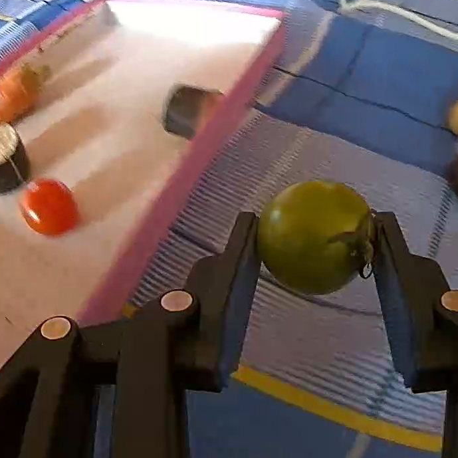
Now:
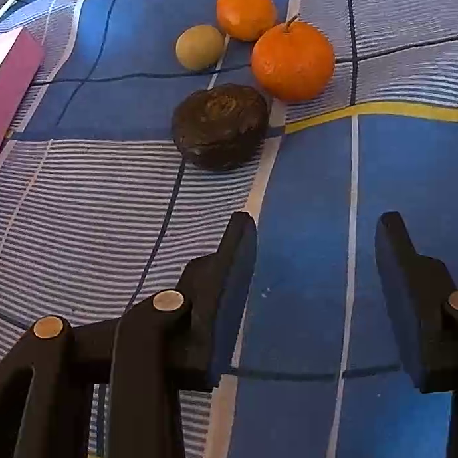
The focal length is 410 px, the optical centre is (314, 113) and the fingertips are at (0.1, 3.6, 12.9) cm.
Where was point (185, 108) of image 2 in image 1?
out of view
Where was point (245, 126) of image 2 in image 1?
out of view
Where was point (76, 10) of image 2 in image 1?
[323, 21]
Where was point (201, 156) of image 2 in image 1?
out of view
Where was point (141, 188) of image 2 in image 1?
[409, 203]
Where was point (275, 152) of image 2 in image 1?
out of view
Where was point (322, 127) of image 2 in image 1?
out of view
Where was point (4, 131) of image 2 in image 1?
[250, 98]
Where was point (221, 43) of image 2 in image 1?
out of view
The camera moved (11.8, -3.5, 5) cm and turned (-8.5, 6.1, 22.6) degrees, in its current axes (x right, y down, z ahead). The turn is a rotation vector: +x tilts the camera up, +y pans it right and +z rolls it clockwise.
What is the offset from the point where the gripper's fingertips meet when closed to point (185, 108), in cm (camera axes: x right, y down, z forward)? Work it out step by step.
Match in image 1: out of view, so can't triangulate
Depth by eye ≈ 17.3 cm
Right of the camera ≈ -5.7 cm
Down from the camera ≈ -0.2 cm
From the fingertips = (right, down, depth) - fingertips = (-5.7, -0.2, 17.3) - (0.1, 3.6, 12.9) = (-5.8, -3.8, 4.4) cm
Would the fingertips close on that exact spot? no
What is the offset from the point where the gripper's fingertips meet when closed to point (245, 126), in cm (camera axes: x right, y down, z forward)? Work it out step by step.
Match in image 1: out of view, so can't triangulate
Depth by eye ≈ 16.9 cm
Right of the camera = (x - centre x) · depth / focal length = (245 - 314) · 16.9 / 410 = -2.8 cm
Down from the camera = (y - centre y) · depth / focal length = (126 - 113) · 16.9 / 410 = 0.5 cm
From the fingertips = (right, down, depth) - fingertips = (-2.8, 0.5, 16.9) - (0.1, 3.6, 12.9) = (-2.9, -3.1, 4.0) cm
Would the fingertips close on that exact spot? no
